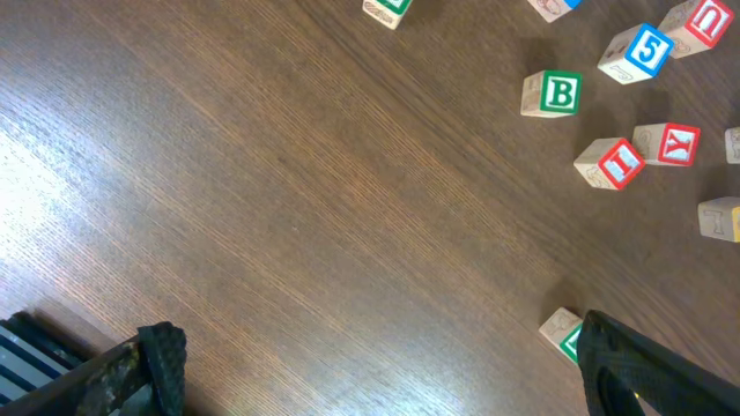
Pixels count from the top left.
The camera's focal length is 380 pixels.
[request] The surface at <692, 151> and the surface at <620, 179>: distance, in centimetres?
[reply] Somewhere around 6.2 centimeters.
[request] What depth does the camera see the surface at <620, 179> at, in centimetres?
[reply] About 29.1 centimeters.
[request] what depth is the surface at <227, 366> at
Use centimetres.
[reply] The surface at <227, 366> sits about 31.8 centimeters away.
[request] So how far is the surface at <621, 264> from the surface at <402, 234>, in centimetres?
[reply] About 20.1 centimeters.
